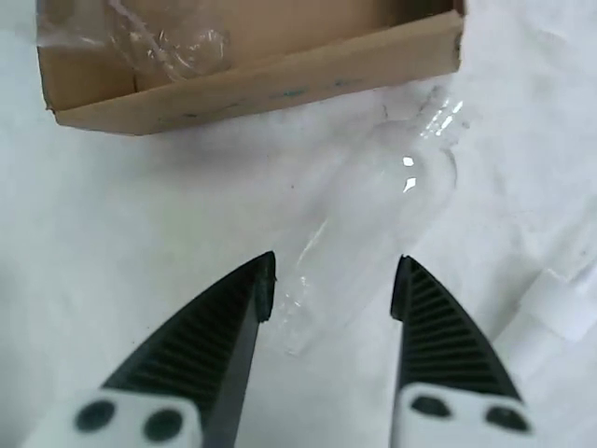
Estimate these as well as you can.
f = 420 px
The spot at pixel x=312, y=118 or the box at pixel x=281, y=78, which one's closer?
box at pixel x=281, y=78
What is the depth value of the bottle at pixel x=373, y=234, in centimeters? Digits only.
18.4
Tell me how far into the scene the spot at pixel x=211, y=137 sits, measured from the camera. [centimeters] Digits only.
20.3
